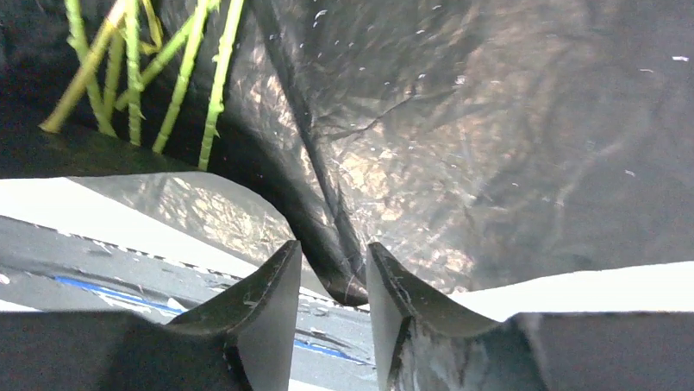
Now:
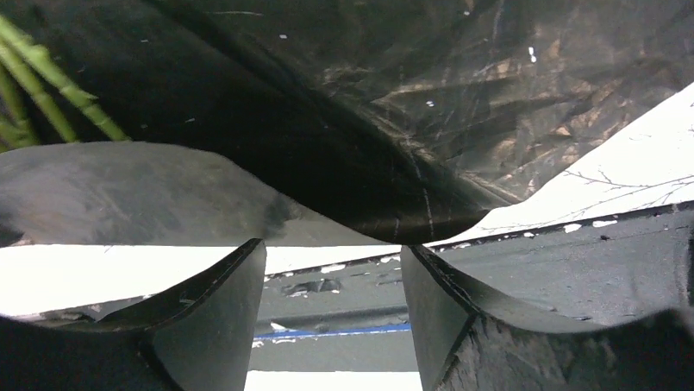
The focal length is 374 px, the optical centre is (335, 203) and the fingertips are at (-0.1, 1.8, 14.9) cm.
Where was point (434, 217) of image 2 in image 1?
[344, 288]
